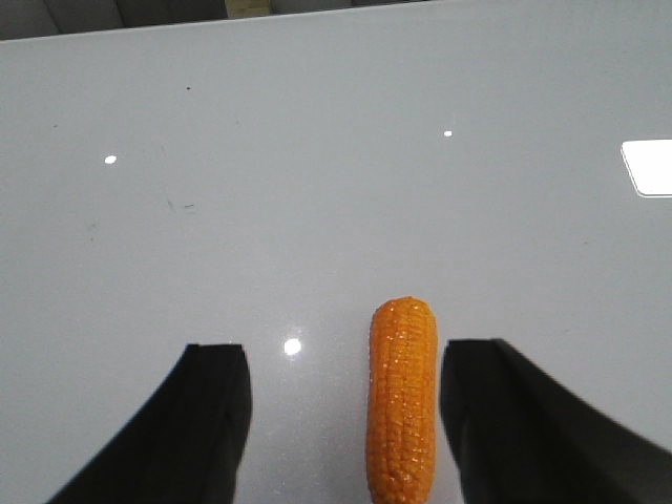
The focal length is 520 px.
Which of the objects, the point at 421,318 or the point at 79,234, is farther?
the point at 79,234

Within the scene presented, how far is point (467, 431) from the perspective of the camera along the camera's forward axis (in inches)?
3.66

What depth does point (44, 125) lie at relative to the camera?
0.639m

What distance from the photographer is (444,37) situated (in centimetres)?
65.7

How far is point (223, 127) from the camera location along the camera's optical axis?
586mm

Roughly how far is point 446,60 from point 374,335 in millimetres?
412

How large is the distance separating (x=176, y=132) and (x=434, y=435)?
1.454ft

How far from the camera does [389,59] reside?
0.638 meters

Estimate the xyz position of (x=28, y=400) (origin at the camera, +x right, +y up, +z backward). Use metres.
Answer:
(-0.219, -0.116, -0.377)

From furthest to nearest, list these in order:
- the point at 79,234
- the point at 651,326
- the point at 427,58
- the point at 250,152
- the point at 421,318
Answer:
1. the point at 427,58
2. the point at 250,152
3. the point at 79,234
4. the point at 651,326
5. the point at 421,318

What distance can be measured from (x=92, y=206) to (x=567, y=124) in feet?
1.565

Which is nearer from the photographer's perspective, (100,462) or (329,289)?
(100,462)

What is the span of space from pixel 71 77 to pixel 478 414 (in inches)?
30.56

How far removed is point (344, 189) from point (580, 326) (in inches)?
9.12

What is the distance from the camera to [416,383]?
0.303m

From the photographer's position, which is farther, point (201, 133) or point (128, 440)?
point (201, 133)

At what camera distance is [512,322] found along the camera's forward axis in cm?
37.1

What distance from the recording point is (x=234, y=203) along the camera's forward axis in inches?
19.55

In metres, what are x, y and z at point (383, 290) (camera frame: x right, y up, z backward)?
(0.040, -0.039, -0.405)

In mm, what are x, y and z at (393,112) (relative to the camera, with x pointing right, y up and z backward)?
(66, 138, -563)

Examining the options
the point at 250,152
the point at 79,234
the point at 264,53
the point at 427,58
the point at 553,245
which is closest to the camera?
the point at 553,245

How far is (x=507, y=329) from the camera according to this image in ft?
1.207

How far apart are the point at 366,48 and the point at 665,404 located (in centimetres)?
51.3
